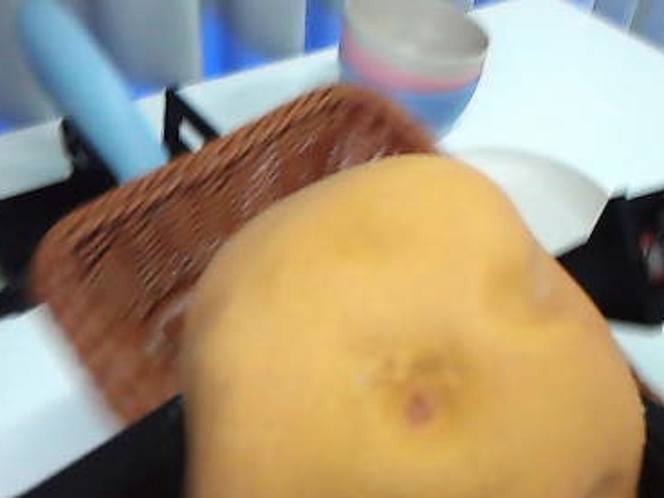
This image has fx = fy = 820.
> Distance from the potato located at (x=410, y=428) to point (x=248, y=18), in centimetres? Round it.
90 centimetres
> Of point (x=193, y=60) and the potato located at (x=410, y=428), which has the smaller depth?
the potato located at (x=410, y=428)
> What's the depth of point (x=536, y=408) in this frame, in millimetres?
88 millimetres
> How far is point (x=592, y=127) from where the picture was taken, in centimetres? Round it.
91 centimetres
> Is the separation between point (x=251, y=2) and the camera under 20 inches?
nope
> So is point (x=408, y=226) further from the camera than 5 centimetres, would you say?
yep
